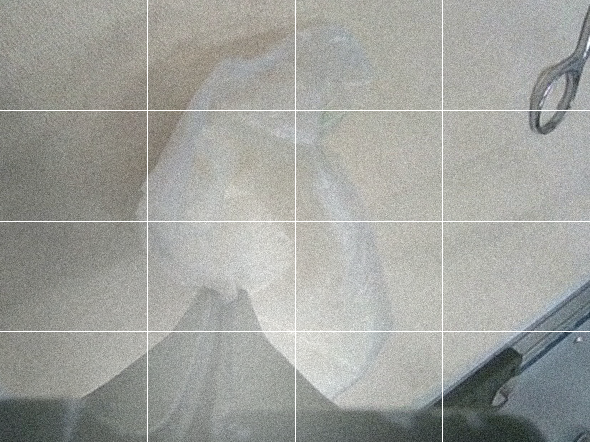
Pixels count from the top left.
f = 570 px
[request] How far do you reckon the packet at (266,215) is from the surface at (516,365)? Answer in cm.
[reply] Close to 32.3 cm.
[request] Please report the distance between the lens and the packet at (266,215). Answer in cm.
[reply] Roughly 15.2 cm from the viewpoint.
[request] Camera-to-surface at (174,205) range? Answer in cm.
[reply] The camera is 13.3 cm from the surface at (174,205).
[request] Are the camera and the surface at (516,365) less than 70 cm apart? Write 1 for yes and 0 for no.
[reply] 1
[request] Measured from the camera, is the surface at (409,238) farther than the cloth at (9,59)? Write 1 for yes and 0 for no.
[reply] 1
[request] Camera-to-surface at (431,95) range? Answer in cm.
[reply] Depth: 19.8 cm.
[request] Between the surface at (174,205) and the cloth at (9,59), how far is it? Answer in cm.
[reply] That's roughly 4.7 cm.
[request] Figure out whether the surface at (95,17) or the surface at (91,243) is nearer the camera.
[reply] The nearer one is the surface at (95,17).
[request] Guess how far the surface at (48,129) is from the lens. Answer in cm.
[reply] Its depth is about 12.2 cm.
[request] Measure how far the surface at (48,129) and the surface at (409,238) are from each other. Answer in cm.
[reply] The distance is about 15.6 cm.
